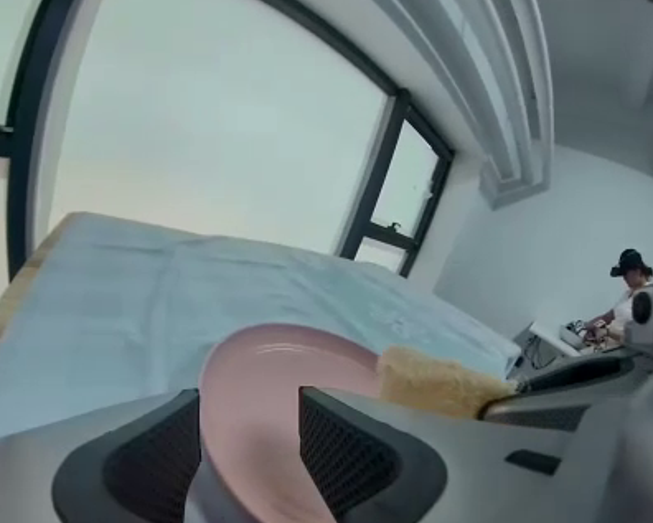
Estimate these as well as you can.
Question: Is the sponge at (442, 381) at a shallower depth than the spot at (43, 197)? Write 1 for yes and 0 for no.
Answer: 1

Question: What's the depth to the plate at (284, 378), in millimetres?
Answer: 246 mm.

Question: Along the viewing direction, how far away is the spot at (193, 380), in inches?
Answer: 7.5 in.

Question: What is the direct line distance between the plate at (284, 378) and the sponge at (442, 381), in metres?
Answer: 0.162 m.

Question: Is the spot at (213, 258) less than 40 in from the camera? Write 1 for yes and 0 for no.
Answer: 1

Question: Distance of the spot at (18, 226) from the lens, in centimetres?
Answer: 41.1 cm.

